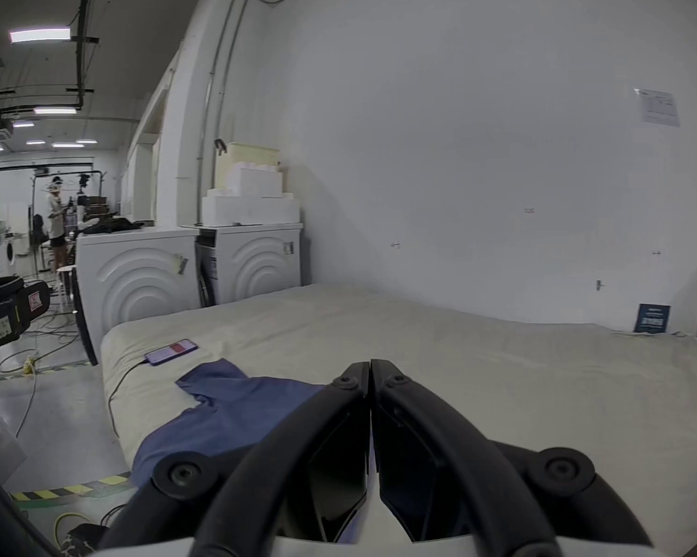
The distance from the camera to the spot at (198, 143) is 1.69 m.
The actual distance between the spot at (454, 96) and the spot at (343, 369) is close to 1.23 m.
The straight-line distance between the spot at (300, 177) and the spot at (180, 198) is 0.95 m.
